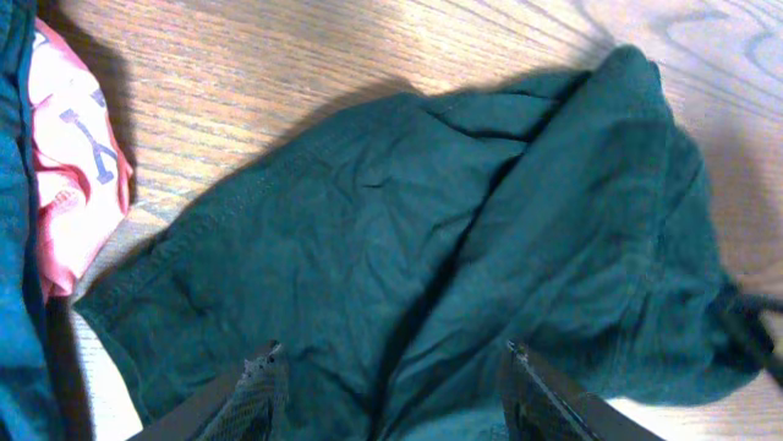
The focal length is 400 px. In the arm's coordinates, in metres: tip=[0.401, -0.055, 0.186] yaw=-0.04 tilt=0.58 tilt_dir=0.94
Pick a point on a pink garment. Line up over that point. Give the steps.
Pink garment: pixel (74, 172)
Spot straight below the gripper: (298, 273)
Error right in the picture ~ -0.122 m
Error up in the picture ~ 0.060 m
Picture right, in the arm's axes = (cos(yaw), sin(yaw)) = (cos(-0.04), sin(-0.04)) = (0.999, -0.040)
Picture up, in the arm's axes = (-sin(yaw), cos(yaw)) = (0.040, 0.999)
Move = error right * picture right + error up * picture up = -0.122 * (0.999, -0.040) + 0.060 * (0.040, 0.999) = (-0.119, 0.065) m
New position = tip + move = (0.401, -0.055) + (-0.119, 0.065) = (0.282, 0.010) m
Length of the move = sqrt((-0.119)**2 + 0.065**2) = 0.136 m
Lined up before the move (within 0.02 m)? 0.136 >= 0.02, so no
